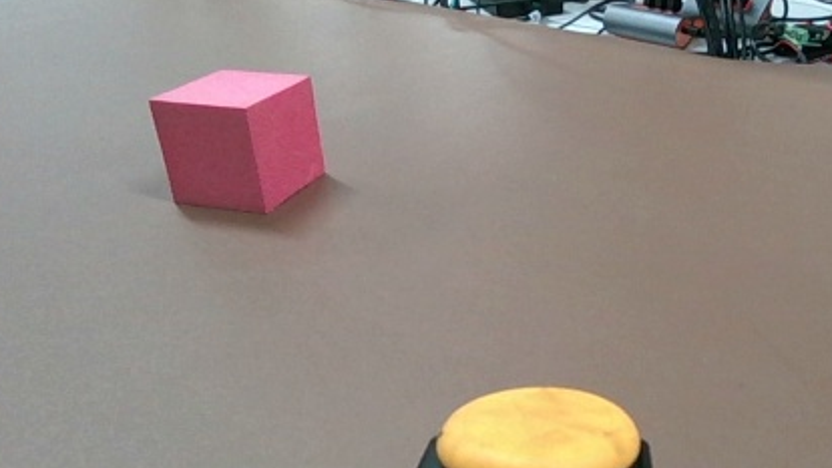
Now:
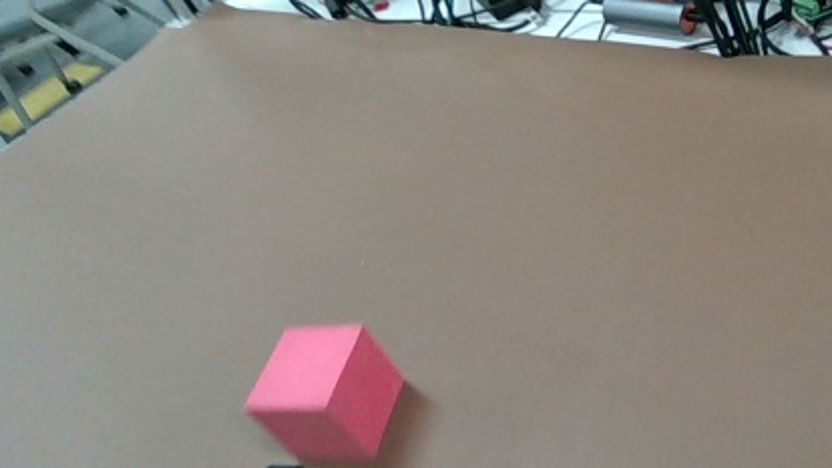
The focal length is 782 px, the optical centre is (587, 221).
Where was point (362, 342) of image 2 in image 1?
[302, 87]
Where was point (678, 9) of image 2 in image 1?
[676, 20]
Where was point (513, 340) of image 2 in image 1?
[455, 166]
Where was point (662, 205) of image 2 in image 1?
[634, 115]
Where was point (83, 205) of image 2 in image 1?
[16, 42]
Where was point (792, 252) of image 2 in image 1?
[761, 153]
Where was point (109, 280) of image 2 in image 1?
[18, 82]
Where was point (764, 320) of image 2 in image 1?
[726, 185]
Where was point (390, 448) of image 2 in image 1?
[289, 211]
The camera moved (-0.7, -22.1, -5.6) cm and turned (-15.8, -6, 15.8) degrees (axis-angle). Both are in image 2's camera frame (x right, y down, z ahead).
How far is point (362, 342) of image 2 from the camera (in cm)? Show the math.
In image 1: (302, 87)
Lens distortion: small
Without the rotation = (302, 87) rotated by (15.8, 6, -15.8) degrees = (317, -62)
Shift in y = -62 - 342 = -404 px
Pixels from centre = -62 - 221 = -283 px
Depth = (focal length * move down - pixels from centre * move ahead) / shift = (782 * (-22.1) - (-283) * (-5.6)) / (-404) = (-17282.2 - 1584.8) / (-404) = -18867 / (-404) = 46.7 cm
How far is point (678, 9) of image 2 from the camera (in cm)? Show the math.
In image 1: (676, 20)
Lens distortion: small
Without the rotation = (676, 20) rotated by (15.8, 6, -15.8) degrees = (677, -269)
Shift in y = -269 - 9 = -278 px
Pixels from centre = -269 - 221 = -490 px
Depth = (focal length * move down - pixels from centre * move ahead) / shift = (782 * (-22.1) - (-490) * (-5.6)) / (-278) = (-17282.2 - 2744) / (-278) = -20026.2 / (-278) = 72.0 cm
